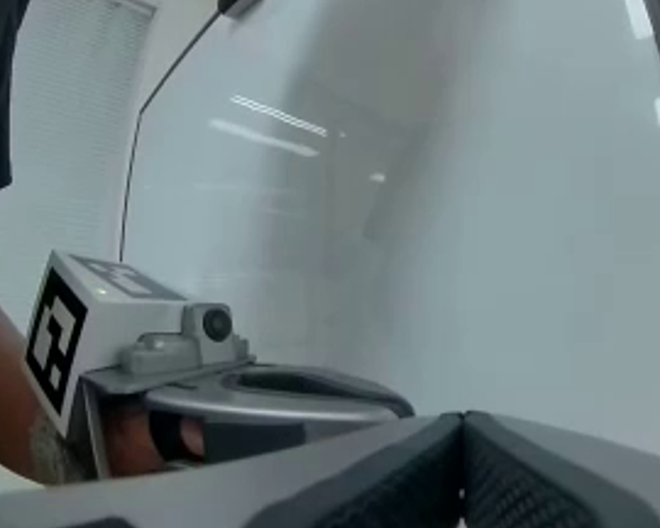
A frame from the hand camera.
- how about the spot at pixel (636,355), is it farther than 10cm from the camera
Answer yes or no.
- yes
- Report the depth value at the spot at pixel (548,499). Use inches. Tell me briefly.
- The distance between the lens and the spot at pixel (548,499) is 2in.
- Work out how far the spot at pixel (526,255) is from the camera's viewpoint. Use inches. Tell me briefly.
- The camera sees the spot at pixel (526,255) at a depth of 7in.
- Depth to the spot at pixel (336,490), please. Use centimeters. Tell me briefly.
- Measured from the camera, the spot at pixel (336,490) is 7cm away.
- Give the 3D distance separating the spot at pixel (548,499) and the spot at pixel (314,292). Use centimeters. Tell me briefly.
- The spot at pixel (548,499) and the spot at pixel (314,292) sit about 29cm from each other.
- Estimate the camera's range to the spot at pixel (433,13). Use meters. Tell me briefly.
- From the viewpoint of this photo, the spot at pixel (433,13) is 0.25m away.
